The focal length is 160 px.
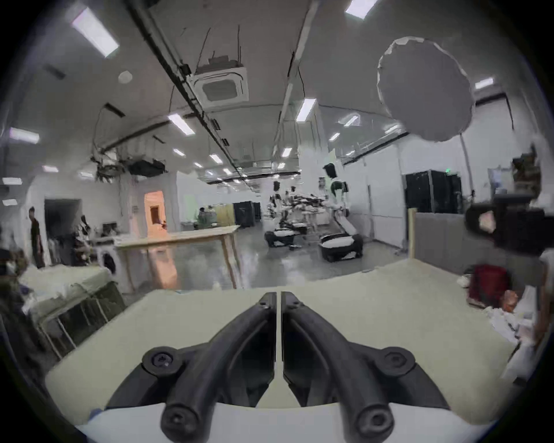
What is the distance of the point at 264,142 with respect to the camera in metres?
8.172

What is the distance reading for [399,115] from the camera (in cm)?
89.9

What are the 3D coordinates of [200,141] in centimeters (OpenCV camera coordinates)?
(-373.7, -398.1, 687.3)

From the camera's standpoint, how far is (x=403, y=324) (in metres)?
0.417

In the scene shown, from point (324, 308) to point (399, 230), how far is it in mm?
2423

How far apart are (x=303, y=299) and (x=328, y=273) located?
56.27 inches

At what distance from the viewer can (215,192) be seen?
7.899 metres

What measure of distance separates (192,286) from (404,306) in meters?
2.484

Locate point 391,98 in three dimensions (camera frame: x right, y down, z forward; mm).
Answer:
(931, -1003, 852)

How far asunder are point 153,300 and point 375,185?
3.567 m

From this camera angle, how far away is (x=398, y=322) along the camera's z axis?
43.7cm

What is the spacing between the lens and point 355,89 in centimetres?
434.7

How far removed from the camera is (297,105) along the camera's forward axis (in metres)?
5.539

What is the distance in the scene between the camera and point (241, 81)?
85.29 inches

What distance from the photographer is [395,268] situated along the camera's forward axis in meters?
0.882

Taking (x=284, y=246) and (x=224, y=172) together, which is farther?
(x=224, y=172)

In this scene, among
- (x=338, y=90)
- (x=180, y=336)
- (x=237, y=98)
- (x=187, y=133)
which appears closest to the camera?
(x=180, y=336)

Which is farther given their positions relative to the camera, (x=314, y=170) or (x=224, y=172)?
(x=224, y=172)

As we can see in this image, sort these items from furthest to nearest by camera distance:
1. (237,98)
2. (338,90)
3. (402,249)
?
(338,90)
(237,98)
(402,249)

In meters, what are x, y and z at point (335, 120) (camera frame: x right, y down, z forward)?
(2.787, -4.827, 6.516)

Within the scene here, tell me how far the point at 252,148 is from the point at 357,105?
18.605 ft

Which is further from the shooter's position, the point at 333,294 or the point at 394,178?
the point at 394,178

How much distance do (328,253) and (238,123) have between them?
22.923 feet
